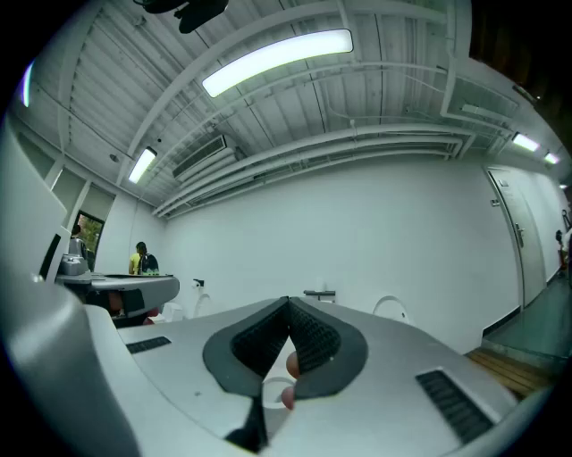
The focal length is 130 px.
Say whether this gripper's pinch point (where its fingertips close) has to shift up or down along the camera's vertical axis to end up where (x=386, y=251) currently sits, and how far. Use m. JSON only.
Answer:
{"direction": "down", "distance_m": 0.193}

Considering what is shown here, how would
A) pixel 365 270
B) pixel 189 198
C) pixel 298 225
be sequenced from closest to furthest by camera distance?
pixel 365 270 → pixel 298 225 → pixel 189 198

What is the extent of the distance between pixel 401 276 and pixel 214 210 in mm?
3256

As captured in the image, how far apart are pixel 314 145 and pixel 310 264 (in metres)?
1.68

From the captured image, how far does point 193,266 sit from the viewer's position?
7.553 ft

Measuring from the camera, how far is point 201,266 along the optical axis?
2.21 meters

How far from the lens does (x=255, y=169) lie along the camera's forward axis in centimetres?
190.2

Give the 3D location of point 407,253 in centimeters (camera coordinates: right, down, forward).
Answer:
(132.8, 26.5, 118.2)

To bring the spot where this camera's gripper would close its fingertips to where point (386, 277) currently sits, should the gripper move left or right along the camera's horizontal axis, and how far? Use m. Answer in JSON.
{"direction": "right", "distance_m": 1.059}

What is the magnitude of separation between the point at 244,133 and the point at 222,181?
873 millimetres

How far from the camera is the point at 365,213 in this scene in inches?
59.67

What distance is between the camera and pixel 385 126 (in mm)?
1137

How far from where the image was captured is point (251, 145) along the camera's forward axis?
76.15 inches

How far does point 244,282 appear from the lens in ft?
5.86

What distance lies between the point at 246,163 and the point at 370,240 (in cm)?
192.8

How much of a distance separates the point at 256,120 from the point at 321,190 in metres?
1.35

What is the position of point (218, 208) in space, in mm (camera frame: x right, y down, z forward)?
(-1409, -424, 2574)

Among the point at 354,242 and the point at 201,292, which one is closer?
the point at 354,242

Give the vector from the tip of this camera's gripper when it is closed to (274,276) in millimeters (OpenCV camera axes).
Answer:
(-152, 550, 1554)

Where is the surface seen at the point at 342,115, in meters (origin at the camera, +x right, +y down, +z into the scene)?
(0.727, -1.492, 1.386)

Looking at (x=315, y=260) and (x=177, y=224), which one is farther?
(x=177, y=224)

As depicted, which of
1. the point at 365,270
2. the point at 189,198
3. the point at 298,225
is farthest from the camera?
the point at 189,198

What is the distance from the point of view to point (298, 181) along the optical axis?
6.737 feet

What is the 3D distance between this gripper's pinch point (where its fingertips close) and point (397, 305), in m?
1.59

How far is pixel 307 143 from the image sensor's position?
1.48 meters

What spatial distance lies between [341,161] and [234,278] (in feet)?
7.48
